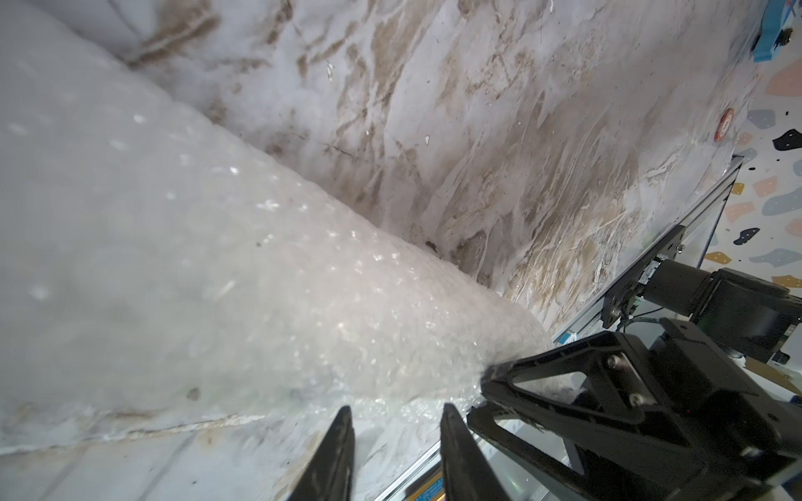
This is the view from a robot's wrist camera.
Left/right offset of the bubble wrap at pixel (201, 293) with respect to the end effector? A rough figure will do. Answer: Should be 55 millimetres left.
Along the gripper frame's vertical axis, how far is the bubble wrap from where the gripper points? A rough figure will do. Answer: 45 millimetres up relative to the gripper axis.
